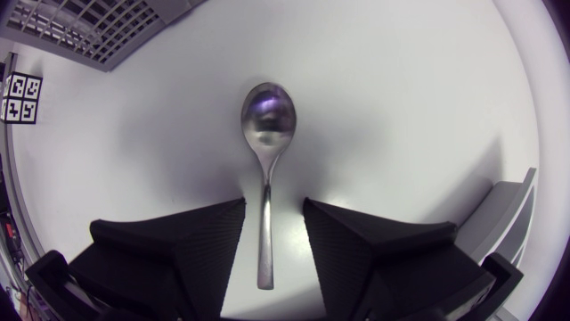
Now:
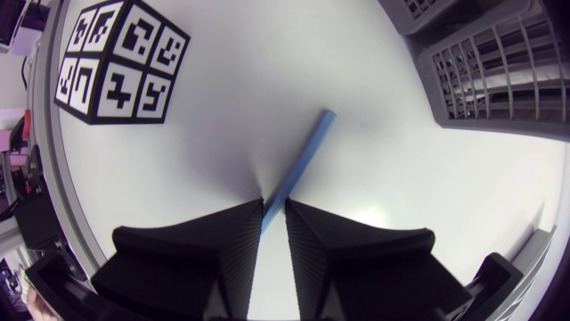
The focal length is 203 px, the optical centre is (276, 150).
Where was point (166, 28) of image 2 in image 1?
[28, 78]
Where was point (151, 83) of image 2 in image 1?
[26, 104]
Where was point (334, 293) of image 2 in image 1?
on the gripper
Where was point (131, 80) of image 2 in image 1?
[17, 105]
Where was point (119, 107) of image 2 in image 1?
[14, 116]
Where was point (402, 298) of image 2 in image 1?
on the gripper
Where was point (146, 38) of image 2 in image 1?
[21, 86]
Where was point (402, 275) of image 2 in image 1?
on the gripper
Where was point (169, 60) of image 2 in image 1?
[33, 92]
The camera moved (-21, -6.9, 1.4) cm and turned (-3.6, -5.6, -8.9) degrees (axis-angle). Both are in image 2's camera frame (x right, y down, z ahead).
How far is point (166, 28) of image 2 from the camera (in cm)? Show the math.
Match in image 1: (28, 78)
Lens distortion: too large to triangulate
Estimated depth ≈ 8.3 cm
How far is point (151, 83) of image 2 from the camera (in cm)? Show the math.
Match in image 1: (26, 104)
Lens distortion: too large to triangulate
Estimated depth ≈ 9.2 cm
